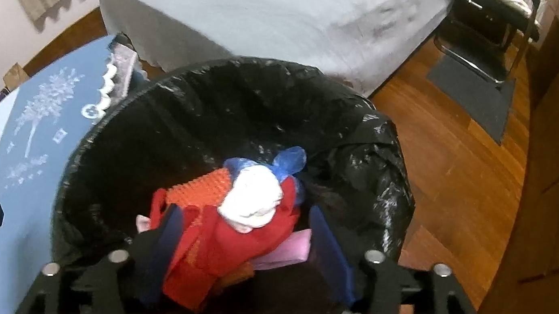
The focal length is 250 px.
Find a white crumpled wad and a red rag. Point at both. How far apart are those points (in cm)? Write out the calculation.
White crumpled wad: pixel (252, 198), depth ≈ 25.4 cm
Red rag: pixel (234, 246), depth ≈ 24.7 cm
Gap in the image plane ≈ 5.6 cm
Depth gap = 25.4 - 24.7 = 0.7 cm
Straight-line distance = √(gap in the image plane² + depth gap²) = √(5.6² + 0.7²) = 5.6 cm
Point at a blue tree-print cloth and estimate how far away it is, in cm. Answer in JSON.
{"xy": [40, 117], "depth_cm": 33.7}
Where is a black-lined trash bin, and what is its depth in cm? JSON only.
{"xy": [230, 77], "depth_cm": 28.7}
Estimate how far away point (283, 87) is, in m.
0.27
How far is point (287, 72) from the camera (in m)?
0.25
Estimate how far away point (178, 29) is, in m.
0.58
